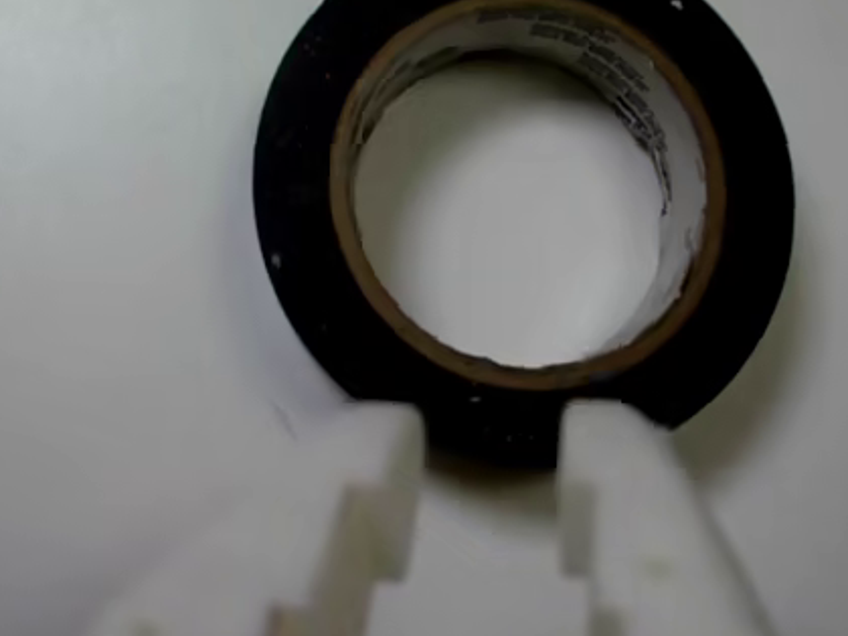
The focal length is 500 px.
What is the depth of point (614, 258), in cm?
19.3
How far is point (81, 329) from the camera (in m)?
0.169
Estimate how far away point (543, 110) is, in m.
0.199
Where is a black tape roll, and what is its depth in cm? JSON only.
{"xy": [302, 205], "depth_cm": 15.8}
